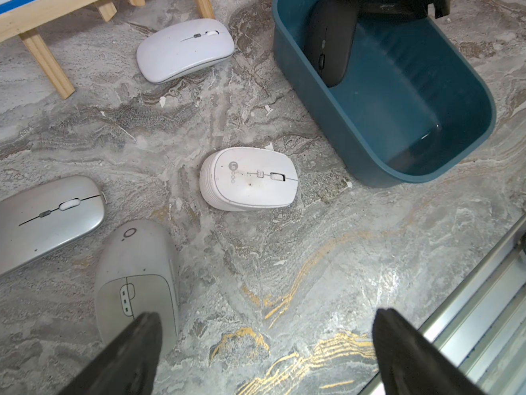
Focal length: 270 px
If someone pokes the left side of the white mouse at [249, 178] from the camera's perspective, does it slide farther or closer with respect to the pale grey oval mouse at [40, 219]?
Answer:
Farther.
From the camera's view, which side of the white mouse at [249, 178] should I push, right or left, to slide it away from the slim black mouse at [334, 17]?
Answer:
Right.
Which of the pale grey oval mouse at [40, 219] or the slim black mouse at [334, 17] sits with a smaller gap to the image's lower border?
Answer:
The pale grey oval mouse.
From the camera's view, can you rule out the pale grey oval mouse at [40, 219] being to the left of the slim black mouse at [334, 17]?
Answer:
No.
